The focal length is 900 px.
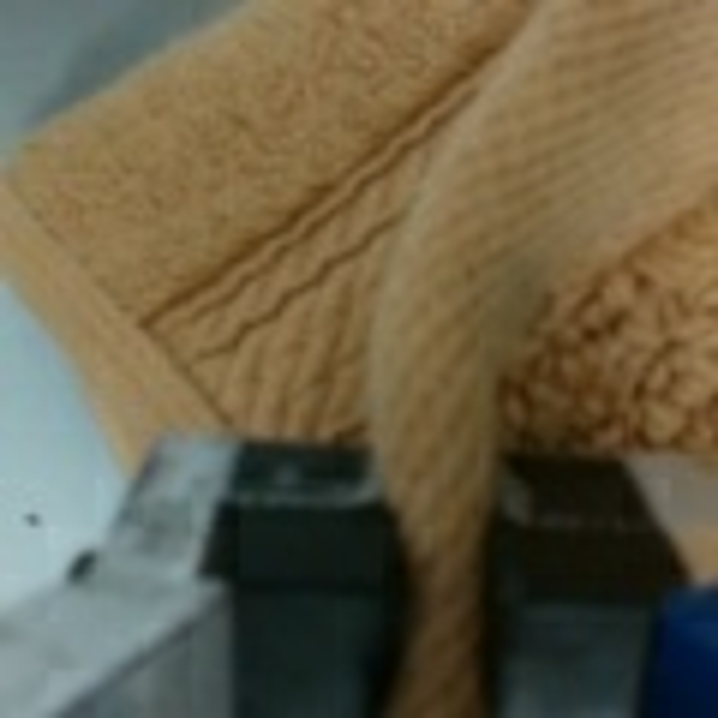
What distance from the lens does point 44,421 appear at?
184mm

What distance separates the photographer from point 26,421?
184 mm

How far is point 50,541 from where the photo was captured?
20.0 cm

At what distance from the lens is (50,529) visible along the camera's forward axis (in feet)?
0.651

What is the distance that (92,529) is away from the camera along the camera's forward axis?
201 millimetres

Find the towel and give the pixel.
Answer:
(433,451)
